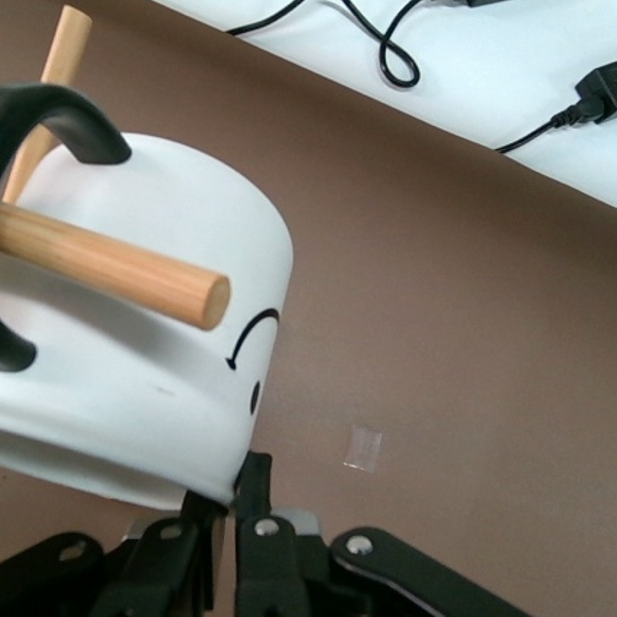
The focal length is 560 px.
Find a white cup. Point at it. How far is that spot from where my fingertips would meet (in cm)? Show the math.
Where the fingertips would meet: at (233, 488), depth: about 16.4 cm
White cup: at (135, 406), depth: about 12.2 cm
Ahead = object depth - fingertip depth = 12.2 - 16.4 = -4.2 cm
Right of the fingertips: about -1.9 cm
Down from the fingertips: about -3.4 cm
Total distance = sqrt(ahead^2 + right^2 + down^2) = sqrt((-4.2)^2 + (-1.9)^2 + (-3.4)^2) = 5.7 cm
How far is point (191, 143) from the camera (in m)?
0.457
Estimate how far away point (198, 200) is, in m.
0.143
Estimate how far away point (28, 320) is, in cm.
12.1
